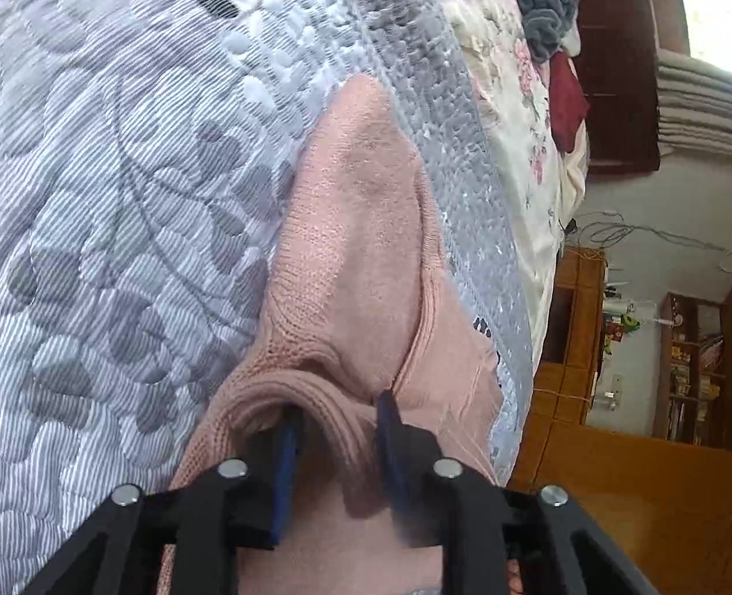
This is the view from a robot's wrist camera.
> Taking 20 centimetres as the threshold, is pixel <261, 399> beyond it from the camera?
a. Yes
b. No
b. No
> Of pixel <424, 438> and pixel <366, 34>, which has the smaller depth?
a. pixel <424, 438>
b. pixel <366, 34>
a. pixel <424, 438>
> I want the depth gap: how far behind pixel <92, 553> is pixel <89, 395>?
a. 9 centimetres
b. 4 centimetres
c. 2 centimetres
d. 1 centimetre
b. 4 centimetres
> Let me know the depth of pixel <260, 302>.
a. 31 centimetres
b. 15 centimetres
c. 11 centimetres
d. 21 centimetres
b. 15 centimetres
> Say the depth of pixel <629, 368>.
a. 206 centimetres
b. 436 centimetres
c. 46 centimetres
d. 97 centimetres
a. 206 centimetres
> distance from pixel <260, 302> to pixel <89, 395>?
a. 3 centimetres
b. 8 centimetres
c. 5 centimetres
b. 8 centimetres
